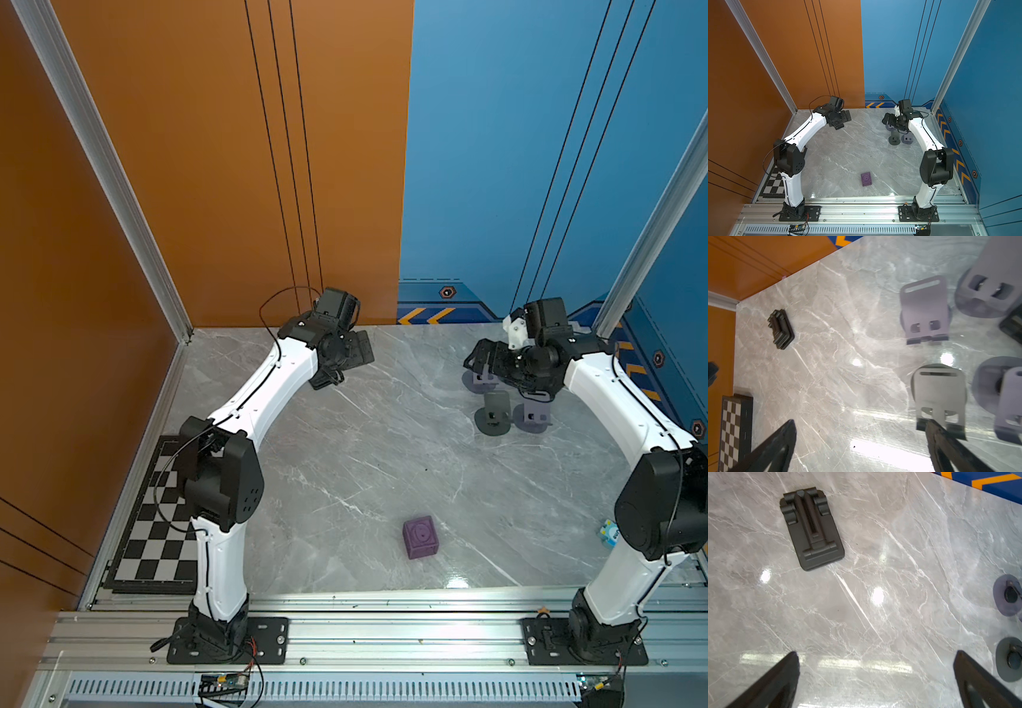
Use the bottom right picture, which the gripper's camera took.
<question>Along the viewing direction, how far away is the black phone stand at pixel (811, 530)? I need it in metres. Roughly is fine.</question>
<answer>about 0.23 metres</answer>
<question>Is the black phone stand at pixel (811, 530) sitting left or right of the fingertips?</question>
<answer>left</answer>
